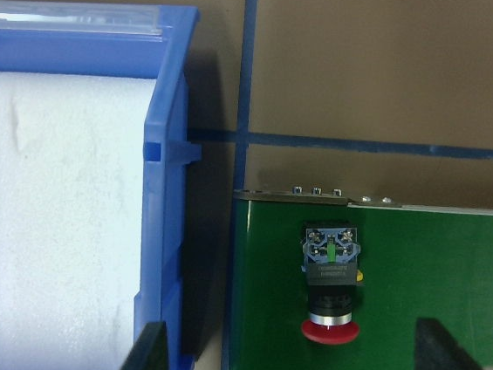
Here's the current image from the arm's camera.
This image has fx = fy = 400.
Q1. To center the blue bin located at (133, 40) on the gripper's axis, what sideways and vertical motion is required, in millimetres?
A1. Left by 101mm, then up by 144mm

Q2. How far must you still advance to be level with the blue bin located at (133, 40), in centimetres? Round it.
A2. 14cm

